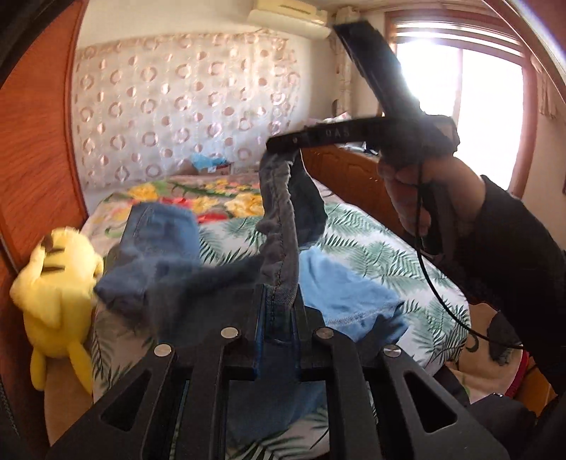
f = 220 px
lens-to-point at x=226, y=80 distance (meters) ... 1.58
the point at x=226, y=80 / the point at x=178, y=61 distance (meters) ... 0.50
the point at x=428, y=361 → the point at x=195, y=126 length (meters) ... 2.13
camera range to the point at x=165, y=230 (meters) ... 0.36
